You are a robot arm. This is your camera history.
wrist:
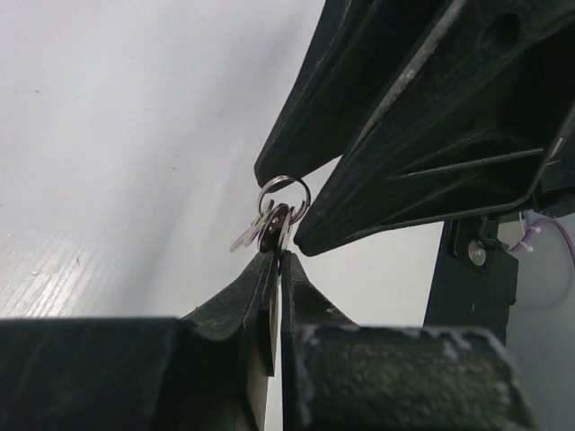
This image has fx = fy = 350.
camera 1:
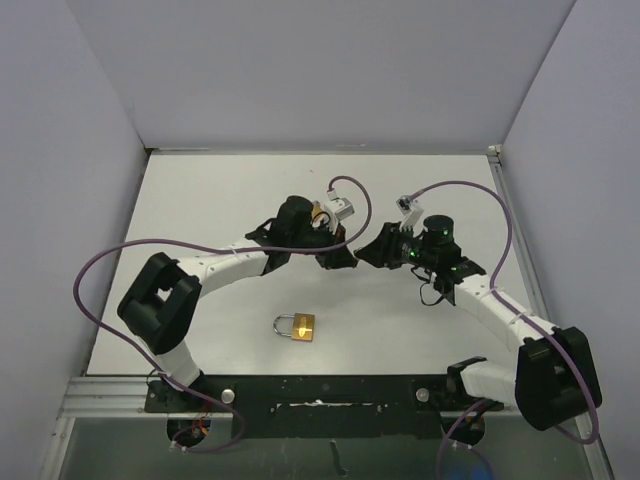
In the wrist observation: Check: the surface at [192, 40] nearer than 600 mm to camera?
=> Yes.
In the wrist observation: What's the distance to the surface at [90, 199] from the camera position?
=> About 234 mm.
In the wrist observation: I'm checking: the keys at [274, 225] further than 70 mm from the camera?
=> Yes.
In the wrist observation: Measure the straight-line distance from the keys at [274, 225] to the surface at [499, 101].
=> About 80 mm.
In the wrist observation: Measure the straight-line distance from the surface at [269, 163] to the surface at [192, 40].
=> About 219 mm.
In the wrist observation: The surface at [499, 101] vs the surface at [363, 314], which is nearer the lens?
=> The surface at [499, 101].
